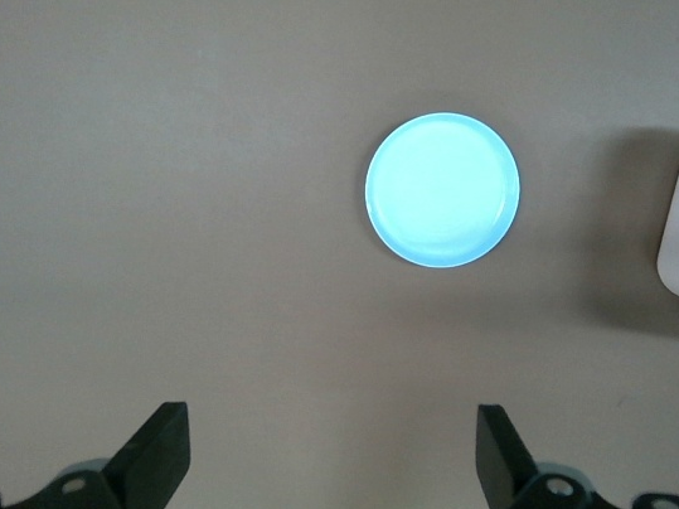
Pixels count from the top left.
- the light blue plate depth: 60 centimetres.
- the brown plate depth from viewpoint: No brown plate in view.
